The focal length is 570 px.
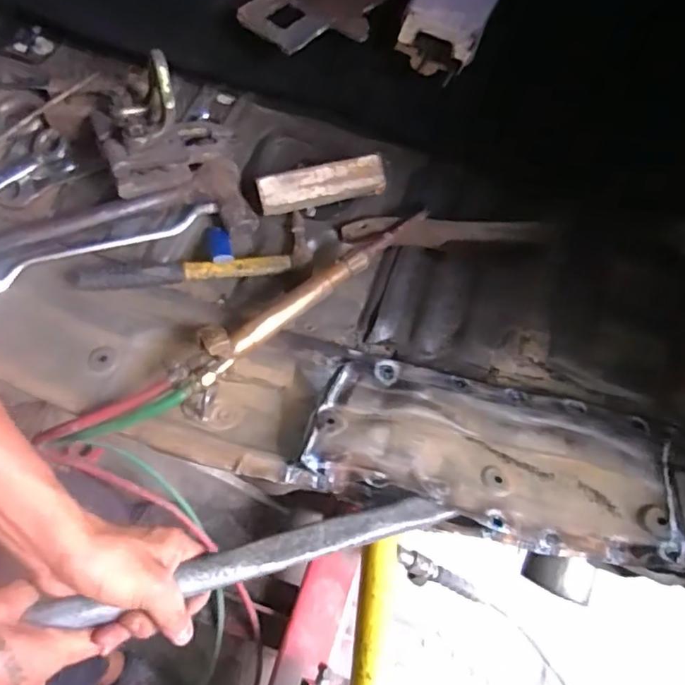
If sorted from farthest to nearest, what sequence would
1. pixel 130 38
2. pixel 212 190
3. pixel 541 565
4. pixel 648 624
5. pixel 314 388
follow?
pixel 648 624 > pixel 541 565 > pixel 130 38 > pixel 212 190 > pixel 314 388

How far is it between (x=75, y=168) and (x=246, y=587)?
78.0cm

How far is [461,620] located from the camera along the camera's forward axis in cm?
114.8

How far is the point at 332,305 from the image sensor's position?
0.650 metres

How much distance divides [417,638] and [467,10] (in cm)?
102.0

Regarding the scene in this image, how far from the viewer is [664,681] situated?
123.5 centimetres

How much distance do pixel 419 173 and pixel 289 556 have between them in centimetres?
48.1

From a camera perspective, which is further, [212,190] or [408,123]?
[408,123]

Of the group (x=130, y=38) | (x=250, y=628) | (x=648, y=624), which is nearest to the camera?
(x=130, y=38)

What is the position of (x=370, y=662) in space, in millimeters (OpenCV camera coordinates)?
(36, 420, 750)

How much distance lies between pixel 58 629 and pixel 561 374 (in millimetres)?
516

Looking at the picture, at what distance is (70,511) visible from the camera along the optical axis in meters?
0.381

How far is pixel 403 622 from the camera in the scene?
3.348ft

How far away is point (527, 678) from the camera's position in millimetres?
1188

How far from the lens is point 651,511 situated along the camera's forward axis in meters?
0.549

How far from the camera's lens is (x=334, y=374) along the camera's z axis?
583mm

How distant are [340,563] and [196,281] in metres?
0.636

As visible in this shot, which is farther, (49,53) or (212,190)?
(49,53)

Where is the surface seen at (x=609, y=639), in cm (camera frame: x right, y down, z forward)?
(57.6, 63.9, 123.7)

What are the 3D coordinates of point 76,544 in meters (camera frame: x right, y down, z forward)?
(-0.176, 0.133, 0.373)

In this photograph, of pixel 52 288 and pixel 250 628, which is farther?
pixel 250 628

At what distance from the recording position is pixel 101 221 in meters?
0.625

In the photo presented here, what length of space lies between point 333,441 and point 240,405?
0.116 meters
